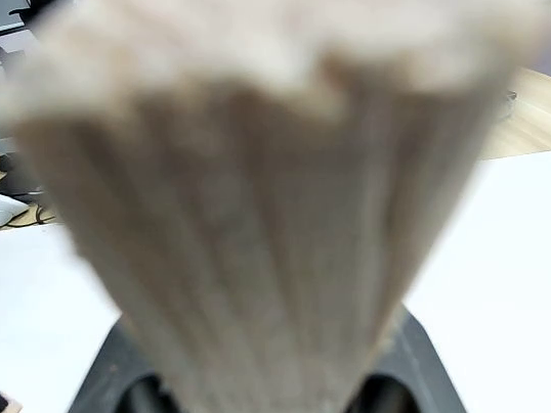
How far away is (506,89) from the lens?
43 millimetres

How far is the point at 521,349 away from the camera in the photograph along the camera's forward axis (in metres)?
0.220

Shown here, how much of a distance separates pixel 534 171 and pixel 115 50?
1.561ft

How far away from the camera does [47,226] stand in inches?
17.31

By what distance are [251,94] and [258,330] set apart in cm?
3.7

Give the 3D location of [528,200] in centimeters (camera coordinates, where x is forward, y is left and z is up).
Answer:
(34.1, -27.2, 0.6)

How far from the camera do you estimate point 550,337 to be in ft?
0.733

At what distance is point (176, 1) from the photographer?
0.135 feet

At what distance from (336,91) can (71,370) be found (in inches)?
12.51

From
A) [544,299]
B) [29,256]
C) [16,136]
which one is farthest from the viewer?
[29,256]

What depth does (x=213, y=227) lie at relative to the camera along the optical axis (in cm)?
4.4

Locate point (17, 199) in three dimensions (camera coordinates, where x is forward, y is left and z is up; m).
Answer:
(0.492, 0.414, 0.011)

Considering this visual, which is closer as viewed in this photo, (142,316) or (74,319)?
(142,316)

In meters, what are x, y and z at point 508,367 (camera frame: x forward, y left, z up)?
(0.212, -0.159, -0.110)

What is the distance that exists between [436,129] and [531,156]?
0.479m

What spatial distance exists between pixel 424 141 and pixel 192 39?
3.3 centimetres

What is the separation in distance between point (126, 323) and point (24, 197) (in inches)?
23.22

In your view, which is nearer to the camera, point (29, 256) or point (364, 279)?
point (364, 279)

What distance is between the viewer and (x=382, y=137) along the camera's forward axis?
0.042m

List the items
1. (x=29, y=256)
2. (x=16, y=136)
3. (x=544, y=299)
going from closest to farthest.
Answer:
(x=16, y=136)
(x=544, y=299)
(x=29, y=256)

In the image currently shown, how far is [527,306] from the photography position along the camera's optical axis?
0.804 ft

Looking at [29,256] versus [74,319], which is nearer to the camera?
[74,319]

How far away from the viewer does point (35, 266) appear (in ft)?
1.215
